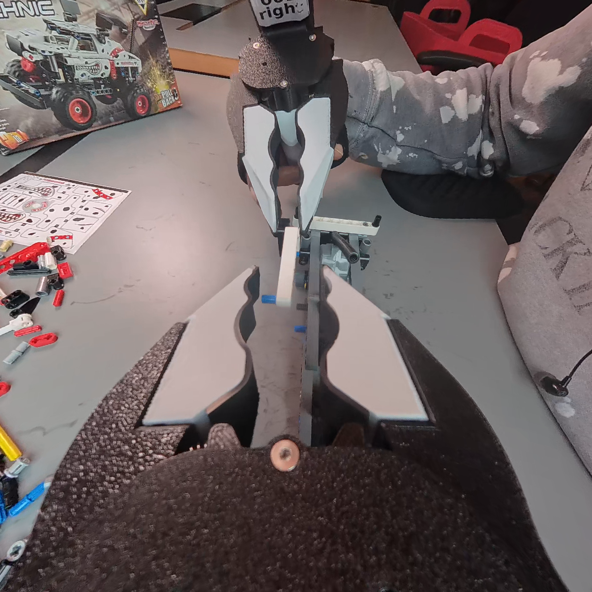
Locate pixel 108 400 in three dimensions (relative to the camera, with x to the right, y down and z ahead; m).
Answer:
(-0.054, 0.030, 0.072)

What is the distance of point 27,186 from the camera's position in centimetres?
28.3

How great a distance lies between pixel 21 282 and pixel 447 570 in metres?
0.321

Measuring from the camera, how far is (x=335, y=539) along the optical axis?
0.041 metres

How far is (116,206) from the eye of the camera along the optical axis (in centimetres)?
28.1

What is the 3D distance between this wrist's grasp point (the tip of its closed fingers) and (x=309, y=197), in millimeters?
64

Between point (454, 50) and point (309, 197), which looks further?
point (454, 50)

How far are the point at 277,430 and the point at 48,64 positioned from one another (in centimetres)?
48.2

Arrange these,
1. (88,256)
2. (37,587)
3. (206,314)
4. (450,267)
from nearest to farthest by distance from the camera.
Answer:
1. (37,587)
2. (206,314)
3. (88,256)
4. (450,267)

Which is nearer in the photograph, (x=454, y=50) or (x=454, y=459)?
(x=454, y=459)

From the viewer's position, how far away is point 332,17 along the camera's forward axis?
2.957 ft

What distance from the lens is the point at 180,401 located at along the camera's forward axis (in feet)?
0.217

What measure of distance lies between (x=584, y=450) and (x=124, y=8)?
65.5 centimetres

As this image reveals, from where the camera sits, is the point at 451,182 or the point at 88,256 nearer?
the point at 88,256

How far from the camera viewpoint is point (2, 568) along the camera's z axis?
0.120 meters

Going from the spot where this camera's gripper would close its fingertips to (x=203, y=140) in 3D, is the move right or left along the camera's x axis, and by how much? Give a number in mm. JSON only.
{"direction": "left", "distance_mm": 142}

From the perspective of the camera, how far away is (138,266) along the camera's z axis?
0.778ft

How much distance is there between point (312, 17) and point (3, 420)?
1.161 ft

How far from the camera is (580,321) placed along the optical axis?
19.3 cm

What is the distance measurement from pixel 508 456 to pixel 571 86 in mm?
333

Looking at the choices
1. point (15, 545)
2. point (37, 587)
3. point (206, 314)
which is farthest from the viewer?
point (15, 545)

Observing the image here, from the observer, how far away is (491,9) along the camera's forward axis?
2.901 m

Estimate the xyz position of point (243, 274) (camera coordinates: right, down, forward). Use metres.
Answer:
(-0.026, -0.011, 0.125)

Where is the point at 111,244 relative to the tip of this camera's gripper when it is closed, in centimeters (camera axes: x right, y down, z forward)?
(-18.6, -3.8, 9.8)

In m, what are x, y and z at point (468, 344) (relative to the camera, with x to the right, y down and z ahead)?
(0.153, 0.043, 0.220)

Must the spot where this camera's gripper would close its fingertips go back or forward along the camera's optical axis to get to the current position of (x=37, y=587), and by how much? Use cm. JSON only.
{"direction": "back", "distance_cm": 11.4}

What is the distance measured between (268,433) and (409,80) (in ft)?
1.252
